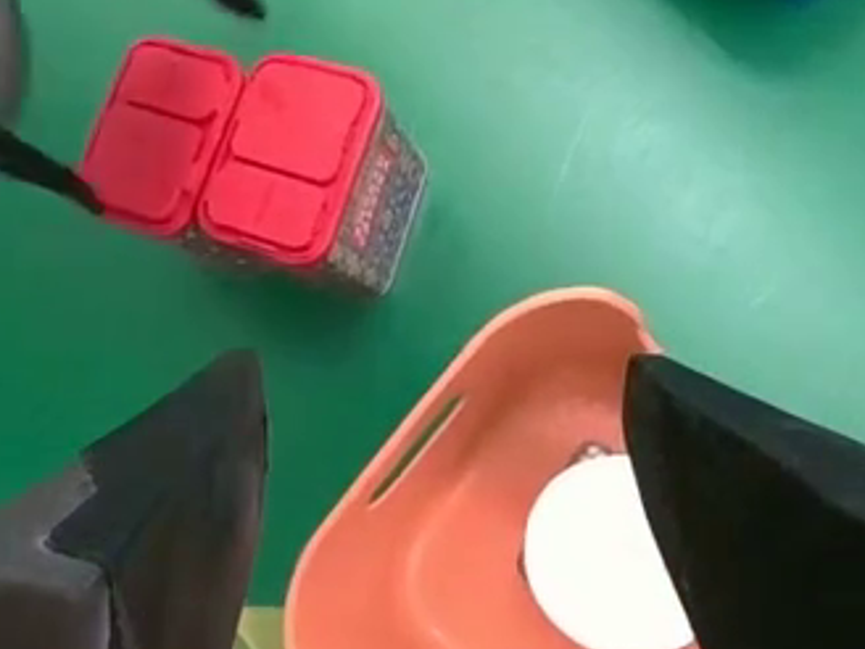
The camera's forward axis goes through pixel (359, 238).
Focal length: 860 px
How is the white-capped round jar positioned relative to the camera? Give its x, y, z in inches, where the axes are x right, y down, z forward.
(2.1, 2.9, 7.5)

